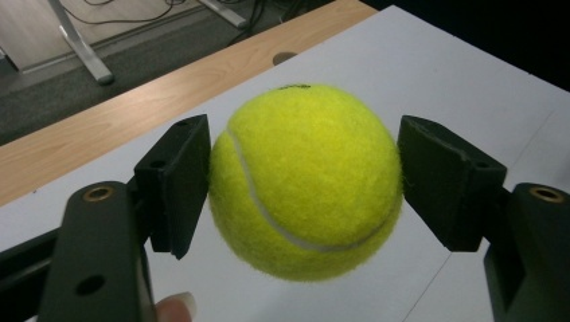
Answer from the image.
In this photo, of pixel x=502, y=136 and pixel x=109, y=154, the one closer to the camera is pixel x=109, y=154.
Of pixel x=476, y=286 and pixel x=420, y=89, nearest the camera position is pixel x=476, y=286.
The distance of pixel x=424, y=240 from pixel x=205, y=95 is about 31.2 cm.
The z-distance from the camera to pixel x=43, y=54 is 142.5 cm.
In camera coordinates, pixel x=424, y=240 has a depth of 26.8 cm.
